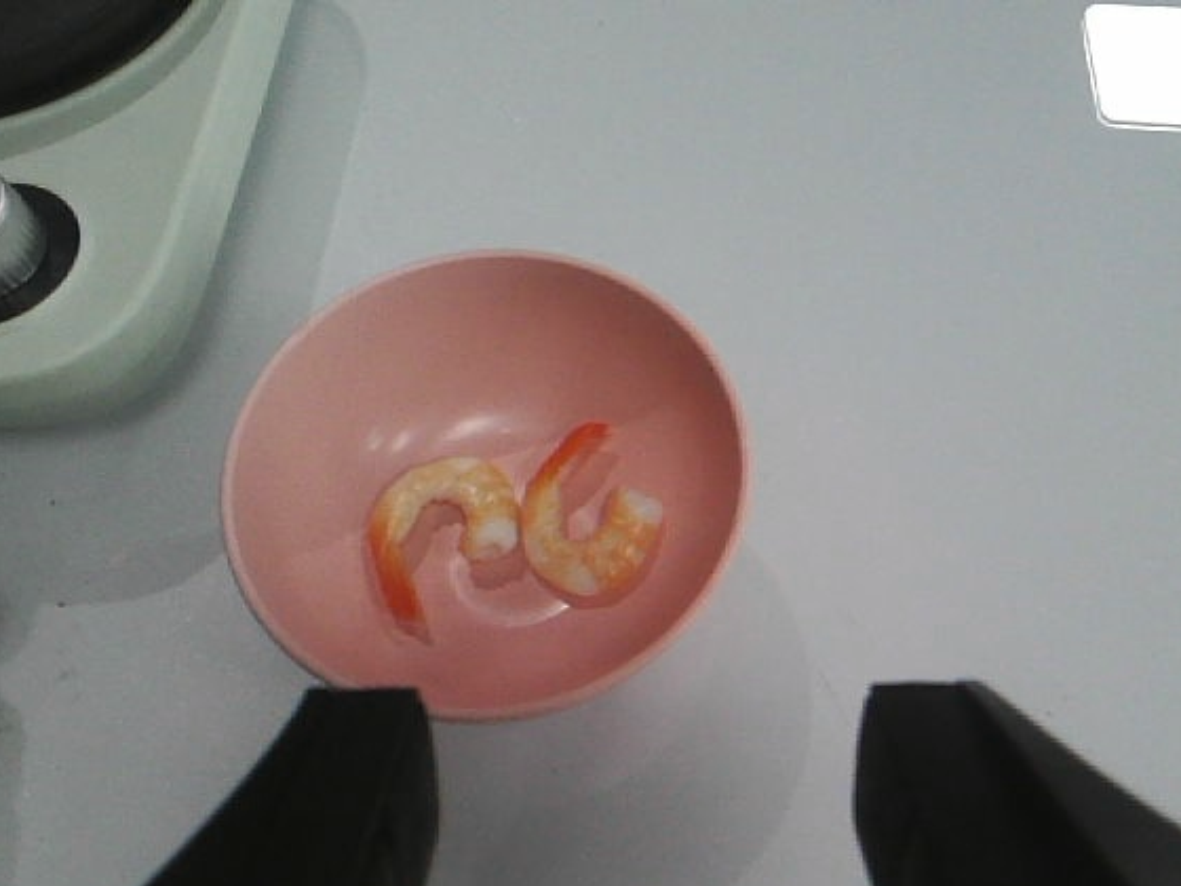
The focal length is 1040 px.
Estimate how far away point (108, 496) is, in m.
0.331
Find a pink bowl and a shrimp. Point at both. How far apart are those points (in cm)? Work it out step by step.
Pink bowl: pixel (471, 353), depth ~ 31.3 cm
Shrimp: pixel (597, 564), depth ~ 30.3 cm
Gap across the image ~ 7.4 cm
Depth gap = 31.3 - 30.3 = 1.0 cm
Distance = sqrt(gap across the image**2 + depth gap**2) = sqrt(7.4**2 + 1.0**2) = 7.5 cm
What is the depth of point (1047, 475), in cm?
33.4
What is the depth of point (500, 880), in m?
0.281
